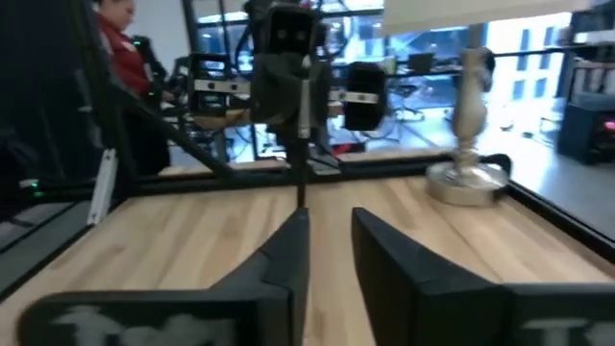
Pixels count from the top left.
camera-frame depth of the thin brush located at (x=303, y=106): 0.7 feet.
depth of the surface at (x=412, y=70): 12.7 feet.
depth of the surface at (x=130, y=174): 2.1 feet.
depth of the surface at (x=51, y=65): 8.5 feet.
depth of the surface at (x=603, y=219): 6.2 feet.
